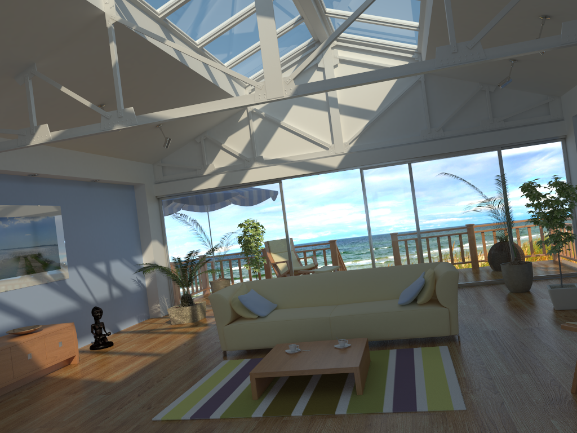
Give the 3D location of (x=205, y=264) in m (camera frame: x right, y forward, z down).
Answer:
(-1.40, 8.42, 0.80)

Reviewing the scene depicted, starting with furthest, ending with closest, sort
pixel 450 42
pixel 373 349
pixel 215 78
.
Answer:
pixel 215 78 → pixel 373 349 → pixel 450 42

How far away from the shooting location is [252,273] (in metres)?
8.24

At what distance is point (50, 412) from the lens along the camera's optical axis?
3.97 m

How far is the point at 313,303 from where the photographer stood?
540cm

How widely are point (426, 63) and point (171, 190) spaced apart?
18.5 feet

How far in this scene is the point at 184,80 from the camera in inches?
245

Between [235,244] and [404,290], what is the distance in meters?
4.00

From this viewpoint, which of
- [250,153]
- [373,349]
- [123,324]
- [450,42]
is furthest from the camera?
[250,153]

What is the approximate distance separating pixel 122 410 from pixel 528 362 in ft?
10.1

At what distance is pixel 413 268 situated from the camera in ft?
17.3

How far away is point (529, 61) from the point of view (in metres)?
5.95

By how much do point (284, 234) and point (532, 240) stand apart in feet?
12.1

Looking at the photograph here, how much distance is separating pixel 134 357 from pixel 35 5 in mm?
3592

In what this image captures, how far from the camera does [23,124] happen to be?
210 inches

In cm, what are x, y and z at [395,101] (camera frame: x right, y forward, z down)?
(163, 762, -176)

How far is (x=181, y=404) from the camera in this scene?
3.73 metres

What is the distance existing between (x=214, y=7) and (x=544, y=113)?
485cm

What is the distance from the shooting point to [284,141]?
8.06 metres

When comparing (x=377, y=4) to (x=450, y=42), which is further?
(x=377, y=4)

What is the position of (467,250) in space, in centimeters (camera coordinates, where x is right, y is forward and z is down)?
(265, 741, 51)

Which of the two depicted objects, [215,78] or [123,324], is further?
[123,324]

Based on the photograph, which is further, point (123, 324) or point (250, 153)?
point (250, 153)
